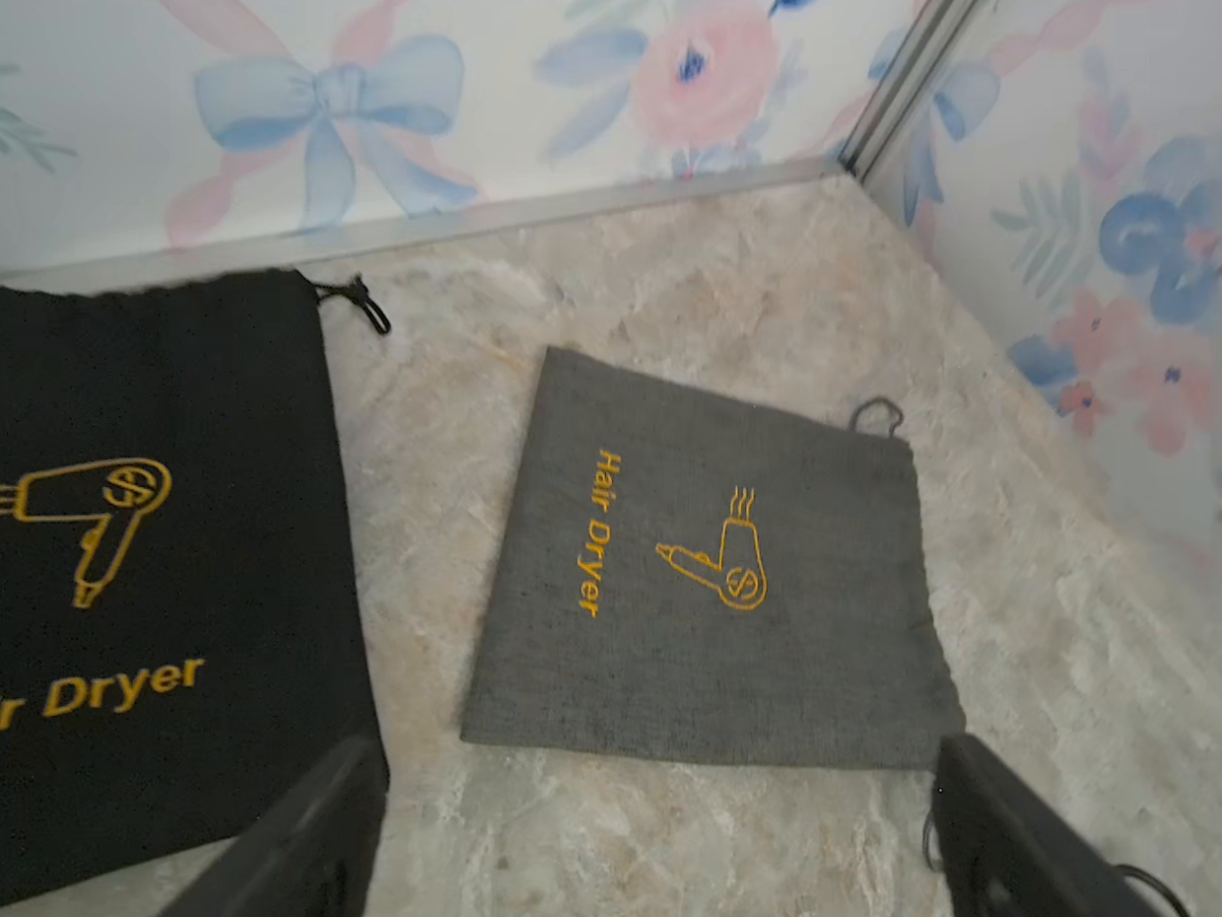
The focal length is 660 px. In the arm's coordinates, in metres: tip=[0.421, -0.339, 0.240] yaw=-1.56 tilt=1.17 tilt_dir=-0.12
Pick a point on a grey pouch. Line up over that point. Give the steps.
Grey pouch: at (710, 596)
Where the gripper would land: (491, 890)
Gap right in the picture ≈ 0.098 m
Gap up in the picture ≈ 0.125 m
Picture right, in the arm's axes = (cos(yaw), sin(yaw)) = (cos(-1.56), sin(-1.56)) = (0.011, -1.000)
Picture up, in the arm's axes = (-sin(yaw), cos(yaw)) = (1.000, 0.011)
Move = gap right * picture right + gap up * picture up = 0.098 * (0.011, -1.000) + 0.125 * (1.000, 0.011) = (0.126, -0.097) m
Target = tip + move = (0.421, -0.339) + (0.126, -0.097) = (0.547, -0.436) m
Distance to move = sqrt(0.126^2 + (-0.097)^2) = 0.159 m
Lined up before moving (within 0.02 m)? 0.159 >= 0.02, so no
